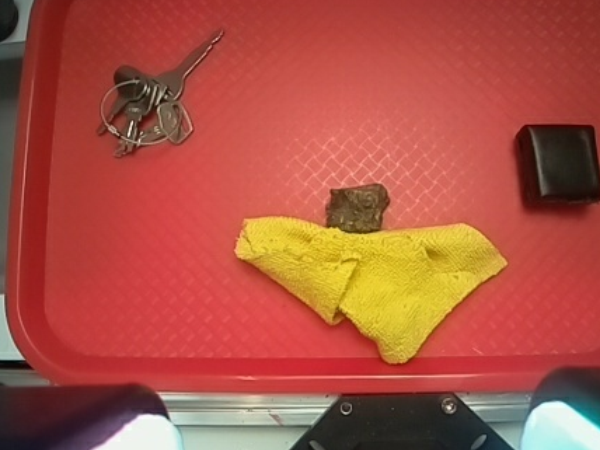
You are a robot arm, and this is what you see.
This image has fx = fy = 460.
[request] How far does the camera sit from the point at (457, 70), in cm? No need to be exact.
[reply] ~31 centimetres.
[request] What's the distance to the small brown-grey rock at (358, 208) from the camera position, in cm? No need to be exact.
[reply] ~29 centimetres.
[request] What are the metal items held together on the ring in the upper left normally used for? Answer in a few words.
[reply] Opening locks
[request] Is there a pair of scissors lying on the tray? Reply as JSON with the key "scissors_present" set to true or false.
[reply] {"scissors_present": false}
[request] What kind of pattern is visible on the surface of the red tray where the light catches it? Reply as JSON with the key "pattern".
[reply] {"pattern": "woven basket-like crosshatch"}
